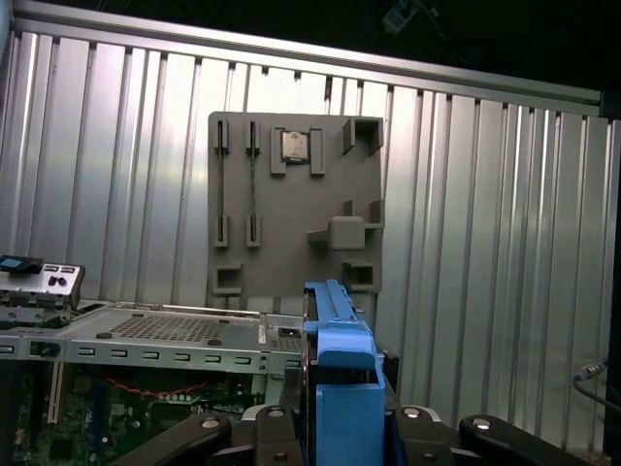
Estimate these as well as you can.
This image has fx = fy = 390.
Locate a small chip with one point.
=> x=293, y=146
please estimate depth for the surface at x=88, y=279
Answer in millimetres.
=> approx. 429 millimetres
